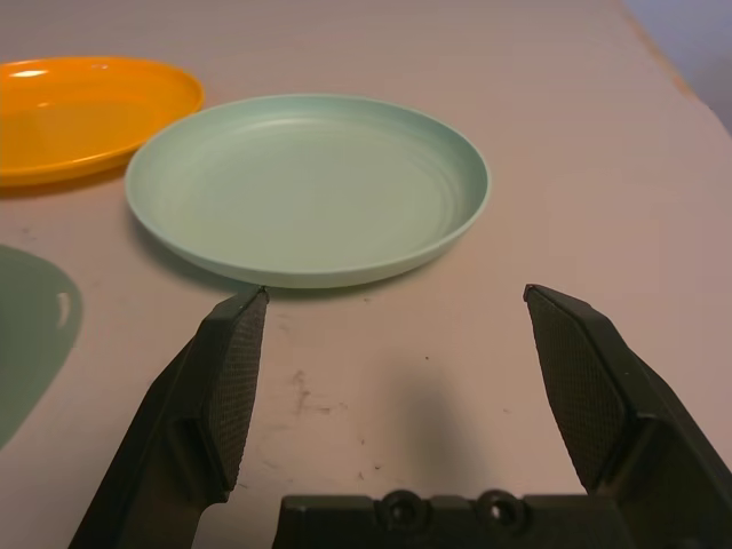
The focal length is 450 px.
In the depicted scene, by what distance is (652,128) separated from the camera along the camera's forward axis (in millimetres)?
316

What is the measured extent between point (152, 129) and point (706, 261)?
333 mm

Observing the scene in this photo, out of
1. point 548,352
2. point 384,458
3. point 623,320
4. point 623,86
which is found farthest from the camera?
point 623,86

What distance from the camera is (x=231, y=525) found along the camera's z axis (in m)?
0.130

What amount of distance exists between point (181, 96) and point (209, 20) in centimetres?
24.7

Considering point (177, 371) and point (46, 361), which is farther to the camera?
point (46, 361)

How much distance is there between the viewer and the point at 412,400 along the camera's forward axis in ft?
0.529

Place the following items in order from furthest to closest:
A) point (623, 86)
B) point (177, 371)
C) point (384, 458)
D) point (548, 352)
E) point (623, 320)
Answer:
point (623, 86) > point (623, 320) > point (384, 458) > point (548, 352) > point (177, 371)

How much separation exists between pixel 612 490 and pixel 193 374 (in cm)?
8.1

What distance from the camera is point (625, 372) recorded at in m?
0.084

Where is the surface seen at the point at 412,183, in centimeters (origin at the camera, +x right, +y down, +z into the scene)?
(2.9, -5.0, 24.8)

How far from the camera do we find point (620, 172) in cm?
27.3

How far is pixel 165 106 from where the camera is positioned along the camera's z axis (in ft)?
1.047

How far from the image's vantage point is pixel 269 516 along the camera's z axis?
132 mm

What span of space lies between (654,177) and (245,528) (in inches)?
11.26

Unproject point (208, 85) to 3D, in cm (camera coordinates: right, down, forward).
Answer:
(-12.1, -15.1, 35.7)

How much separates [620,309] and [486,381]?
7.6cm

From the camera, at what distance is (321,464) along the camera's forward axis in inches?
5.61

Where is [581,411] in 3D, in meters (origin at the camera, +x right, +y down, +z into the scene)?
(0.046, 0.029, 0.094)

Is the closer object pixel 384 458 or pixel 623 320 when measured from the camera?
pixel 384 458

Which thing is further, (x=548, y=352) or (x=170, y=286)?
(x=170, y=286)

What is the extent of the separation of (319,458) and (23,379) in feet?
0.390

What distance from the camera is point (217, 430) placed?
0.272ft
